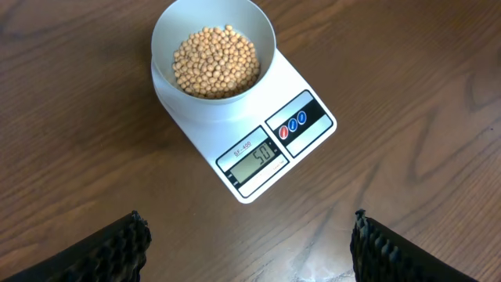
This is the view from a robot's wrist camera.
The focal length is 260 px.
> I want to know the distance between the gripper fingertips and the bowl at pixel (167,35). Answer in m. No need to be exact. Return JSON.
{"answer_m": 0.23}
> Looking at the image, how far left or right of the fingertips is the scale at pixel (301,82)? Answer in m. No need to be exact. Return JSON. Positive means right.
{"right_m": 0.06}
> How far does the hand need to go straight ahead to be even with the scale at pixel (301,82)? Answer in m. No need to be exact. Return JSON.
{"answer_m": 0.24}
